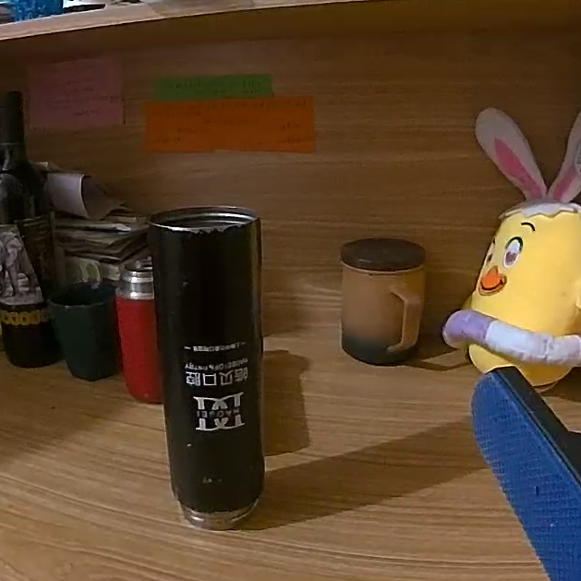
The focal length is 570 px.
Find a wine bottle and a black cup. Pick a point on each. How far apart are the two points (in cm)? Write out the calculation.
Wine bottle: at (21, 236), depth ≈ 56.0 cm
Black cup: at (83, 310), depth ≈ 53.5 cm
Difference in the image plane ≈ 10.1 cm
Depth difference = 56.0 - 53.5 = 2.5 cm
Straight-line distance = √(difference in the image plane² + depth difference²) = √(10.1² + 2.5²) = 10.4 cm
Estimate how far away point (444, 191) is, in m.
0.60
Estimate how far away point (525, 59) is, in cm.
54.0
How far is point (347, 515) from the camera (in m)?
0.35
